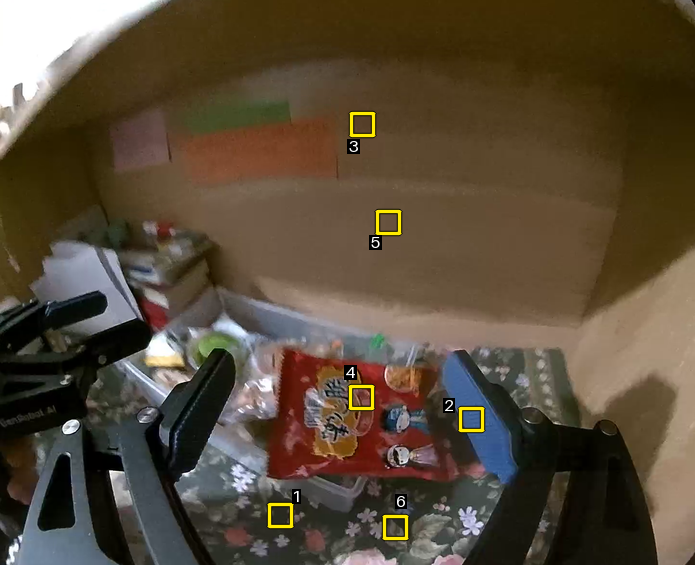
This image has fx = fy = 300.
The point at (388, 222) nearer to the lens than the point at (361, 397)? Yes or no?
no

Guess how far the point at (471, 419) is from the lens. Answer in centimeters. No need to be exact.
~8 cm

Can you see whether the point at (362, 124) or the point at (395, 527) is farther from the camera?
the point at (362, 124)

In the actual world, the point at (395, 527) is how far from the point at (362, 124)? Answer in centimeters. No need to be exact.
~36 cm

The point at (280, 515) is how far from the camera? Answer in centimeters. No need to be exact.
~19 cm

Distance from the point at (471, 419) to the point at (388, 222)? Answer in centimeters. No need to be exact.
~25 cm

